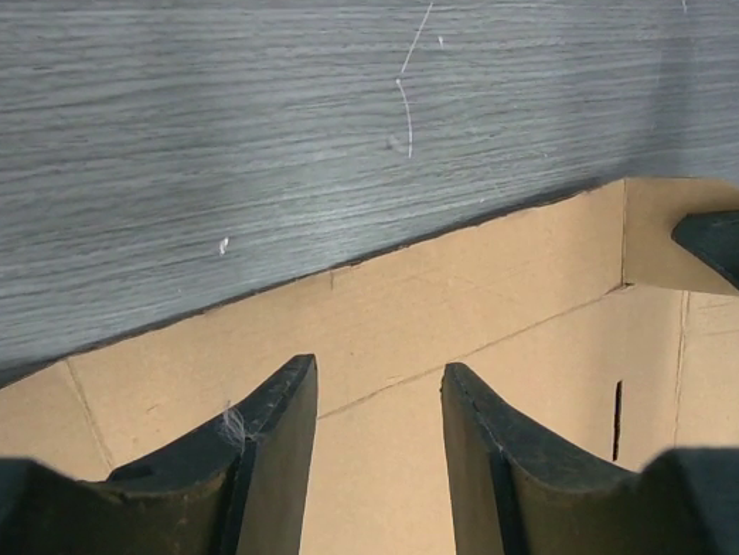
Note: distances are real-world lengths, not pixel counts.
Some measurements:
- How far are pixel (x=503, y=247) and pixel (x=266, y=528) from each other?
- 18.9 cm.
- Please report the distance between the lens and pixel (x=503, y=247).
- 25.1 cm.
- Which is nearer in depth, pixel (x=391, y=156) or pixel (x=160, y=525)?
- Pixel (x=160, y=525).
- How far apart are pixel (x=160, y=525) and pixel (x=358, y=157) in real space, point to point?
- 17.3 cm.
